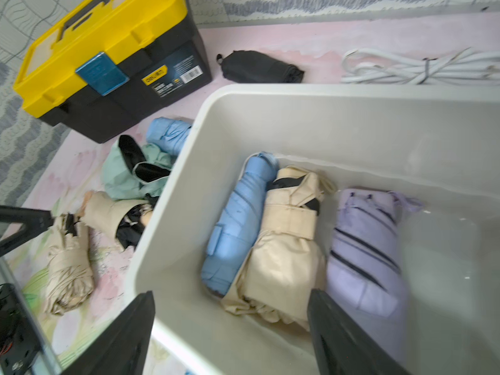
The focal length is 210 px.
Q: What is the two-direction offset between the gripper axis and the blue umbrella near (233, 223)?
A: 4 mm to the right / 57 mm down.
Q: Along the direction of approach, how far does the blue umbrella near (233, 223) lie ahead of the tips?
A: 132 mm.
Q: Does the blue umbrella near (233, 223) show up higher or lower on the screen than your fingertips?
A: Higher.
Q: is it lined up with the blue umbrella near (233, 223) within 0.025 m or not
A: No.
